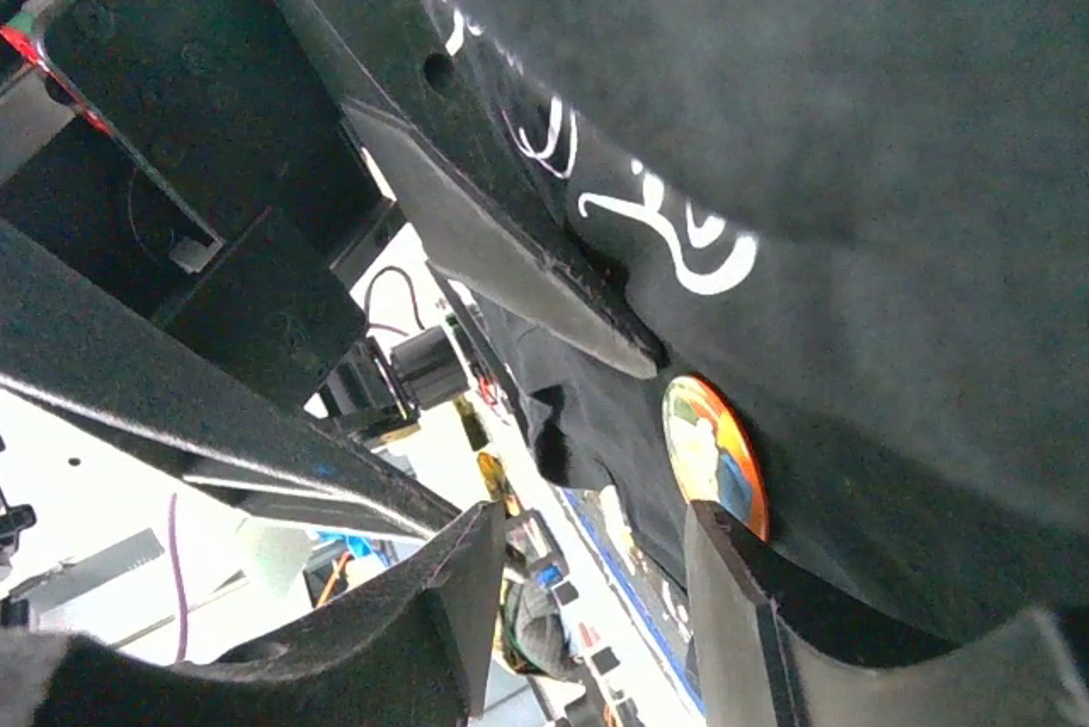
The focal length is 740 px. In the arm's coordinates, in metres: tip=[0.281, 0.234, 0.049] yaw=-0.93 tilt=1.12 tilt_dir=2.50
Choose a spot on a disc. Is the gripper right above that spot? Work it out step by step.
Disc: at (710, 452)
Going straight down, the gripper lands at: (718, 449)
Offset right in the image: about -0.002 m
Offset up in the image: about -0.005 m
Image right, in the arm's axes = (cos(yaw), sin(yaw)) = (cos(-0.93), sin(-0.93)) = (0.598, -0.802)
Image up, in the arm's axes = (-sin(yaw), cos(yaw)) = (0.802, 0.598)
Move = offset right * image right + offset up * image up = -0.002 * (0.598, -0.802) + (-0.005) * (0.802, 0.598) = (-0.005, -0.001) m
New position = tip + move = (0.281, 0.234) + (-0.005, -0.001) = (0.276, 0.233) m
Distance to move = sqrt((-0.005)^2 + (-0.001)^2) = 0.005 m
Lined up (within 0.02 m)? 0.005 < 0.02, so yes
